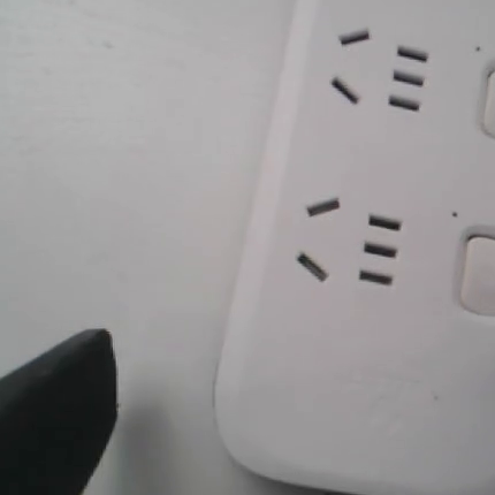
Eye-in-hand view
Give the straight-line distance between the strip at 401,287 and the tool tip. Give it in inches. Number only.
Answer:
1.0
